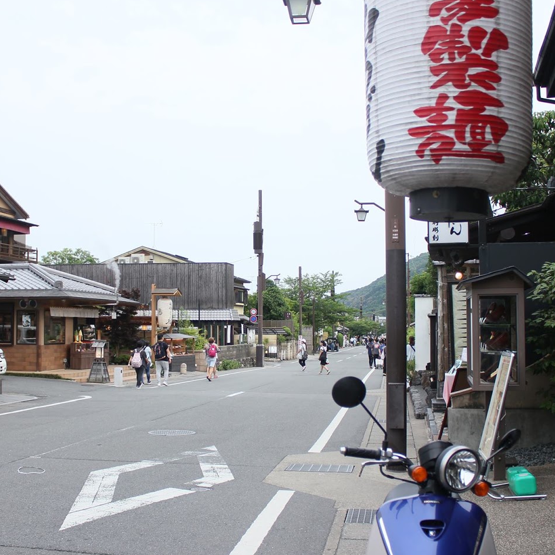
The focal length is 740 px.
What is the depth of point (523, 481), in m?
7.316
